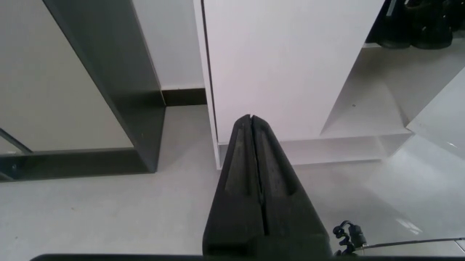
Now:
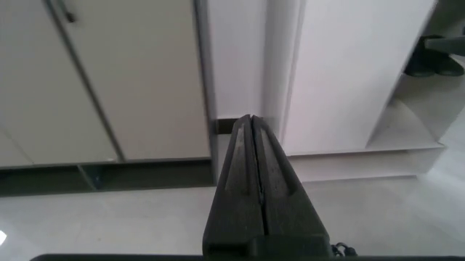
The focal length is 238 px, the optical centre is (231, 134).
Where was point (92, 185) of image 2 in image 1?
[6, 175]
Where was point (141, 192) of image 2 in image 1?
[68, 180]
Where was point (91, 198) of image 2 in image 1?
[10, 188]
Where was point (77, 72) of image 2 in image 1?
out of view
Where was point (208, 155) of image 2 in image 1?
[131, 145]
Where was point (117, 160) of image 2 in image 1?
[21, 152]
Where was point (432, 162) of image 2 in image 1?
[397, 147]
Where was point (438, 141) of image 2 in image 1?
[406, 126]
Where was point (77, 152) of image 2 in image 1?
out of view
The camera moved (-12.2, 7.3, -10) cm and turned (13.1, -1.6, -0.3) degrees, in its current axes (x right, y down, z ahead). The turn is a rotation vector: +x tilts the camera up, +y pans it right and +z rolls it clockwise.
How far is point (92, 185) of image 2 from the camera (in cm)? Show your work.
Same point in image 1: (6, 175)
Lens distortion: small
Corrected for the turn = (6, 175) rotated by (-13.1, 1.6, 0.3) degrees = (3, 231)
Shift in x = 3 − 92 = -89 px
Pixels from centre = 3 − 231 = -228 px
Depth = (focal length × move right − pixels from centre × move ahead) / shift = (238 × (-12.2) − (-228) × (-10)) / (-89) = (-2903.6 − 2280) / (-89) = -5183.6 / (-89) = 58.2 cm
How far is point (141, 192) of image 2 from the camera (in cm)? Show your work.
Same point in image 1: (68, 180)
Lens distortion: small
Corrected for the turn = (68, 180) rotated by (-13.1, 1.6, 0.3) degrees = (66, 238)
Shift in x = 66 − 141 = -75 px
Pixels from centre = 66 − 231 = -165 px
Depth = (focal length × move right − pixels from centre × move ahead) / shift = (238 × (-12.2) − (-165) × (-10)) / (-75) = (-2903.6 − 1650) / (-75) = -4553.6 / (-75) = 60.7 cm
